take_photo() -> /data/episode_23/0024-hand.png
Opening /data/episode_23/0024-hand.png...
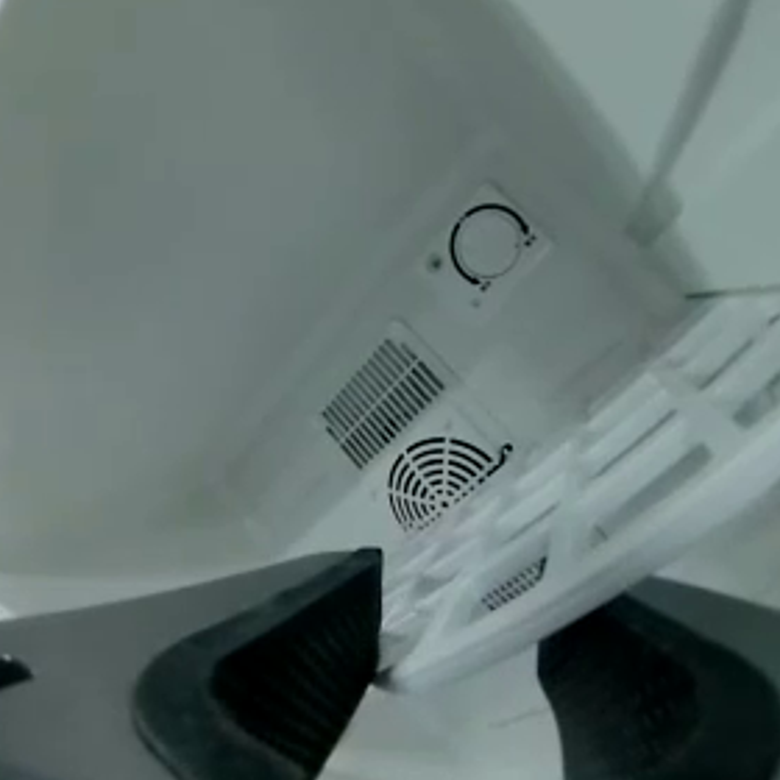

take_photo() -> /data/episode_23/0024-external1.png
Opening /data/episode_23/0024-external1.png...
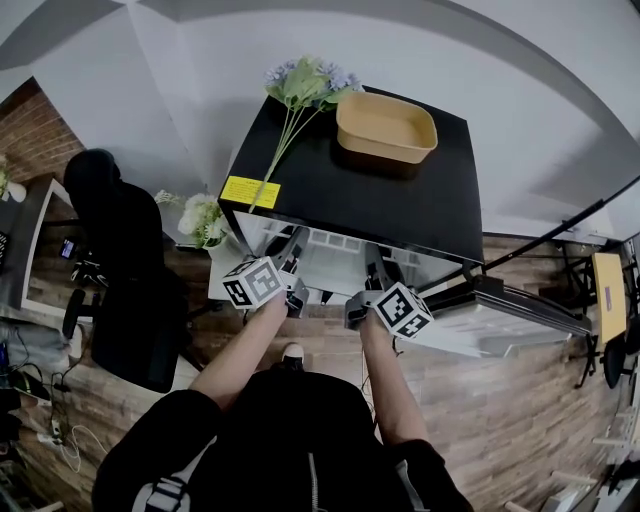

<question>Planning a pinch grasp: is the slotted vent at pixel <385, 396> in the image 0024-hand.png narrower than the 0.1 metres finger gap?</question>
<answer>yes</answer>
